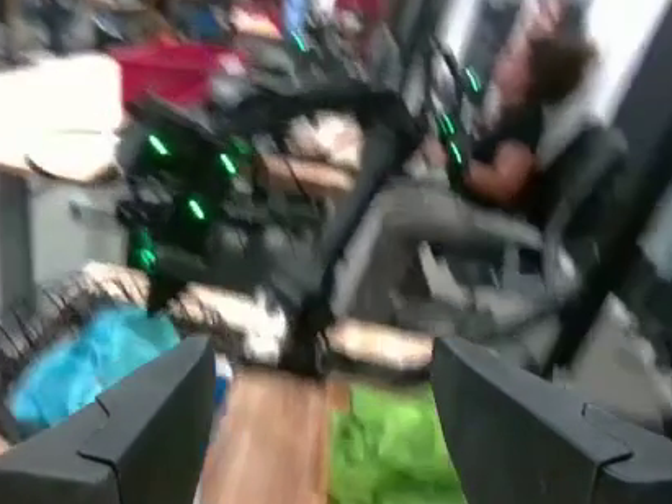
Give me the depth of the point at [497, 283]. 239.2 centimeters
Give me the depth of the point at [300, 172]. 186.3 centimeters
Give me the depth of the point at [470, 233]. 226.3 centimeters
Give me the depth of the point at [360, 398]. 68.2 centimeters
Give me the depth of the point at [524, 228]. 228.9 centimeters
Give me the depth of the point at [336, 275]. 76.3 centimeters
